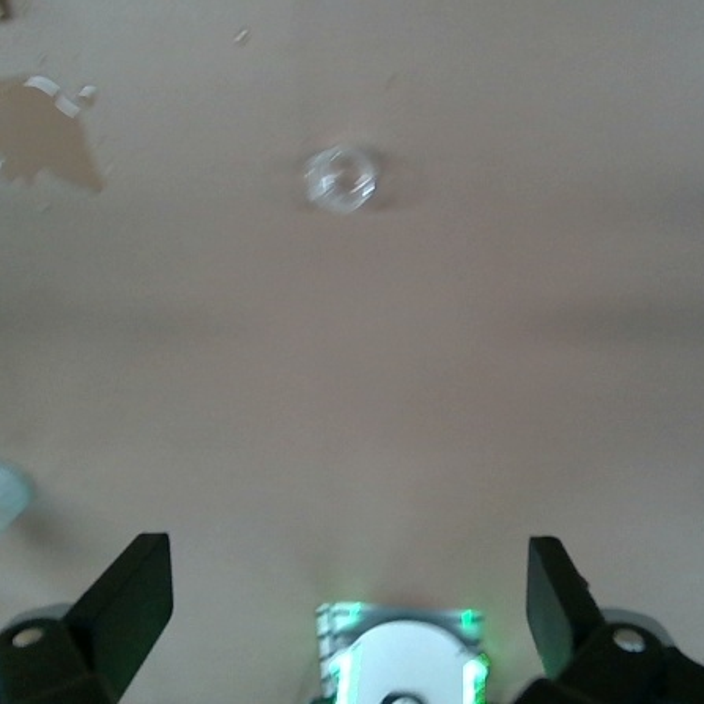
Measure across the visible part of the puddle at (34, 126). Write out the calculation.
Real span ≈ 9.6 cm
Edge pixels: (28, 183), (40, 75)
Span in the image = √((40 − 28)² + (183 − 75)²) = 109 px
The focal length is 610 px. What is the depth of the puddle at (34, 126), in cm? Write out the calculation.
Depth = focal length × real span ÷ span in the image = 610 × 9.6 ÷ 109 = 53.7 cm
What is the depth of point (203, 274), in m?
0.574
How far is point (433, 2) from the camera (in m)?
0.467
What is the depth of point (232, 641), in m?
0.773
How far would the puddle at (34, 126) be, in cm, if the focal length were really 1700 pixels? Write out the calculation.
Depth = focal length × real span ÷ span in the image = 1700 × 9.6 ÷ 109 = 149.7 cm
